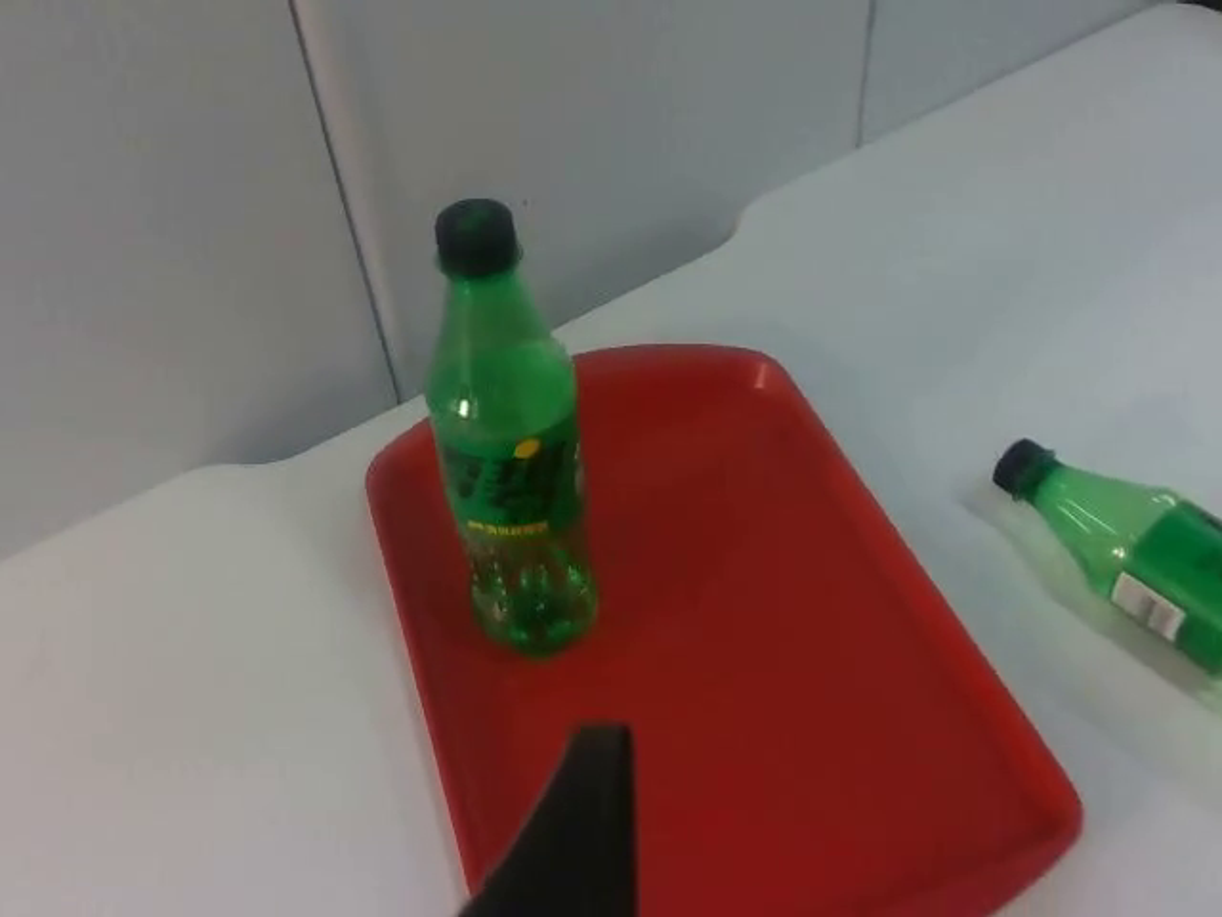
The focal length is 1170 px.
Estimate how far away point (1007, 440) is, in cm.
67.4
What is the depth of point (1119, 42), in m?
0.998
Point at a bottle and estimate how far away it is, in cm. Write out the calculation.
Pixel: (503, 383)
Edges: (435, 434), (576, 421)
Span in the image = sqrt((576 - 435)**2 + (434 - 421)**2) = 142 px
True span ~ 5.8 cm
Distance = focal length * true span / span in the image = 1170 * 5.8 / 142 = 47.8 cm
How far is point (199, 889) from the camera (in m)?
0.510
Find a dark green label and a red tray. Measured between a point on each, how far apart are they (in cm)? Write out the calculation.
Dark green label: pixel (516, 488), depth ~ 48.5 cm
Red tray: pixel (837, 759), depth ~ 53.4 cm
Offset in the image plane ~ 18.8 cm
Depth offset = 53.4 - 48.5 = 4.9 cm
Total distance = sqrt(offset in the image plane**2 + depth offset**2) = sqrt(18.8**2 + 4.9**2) = 19.4 cm
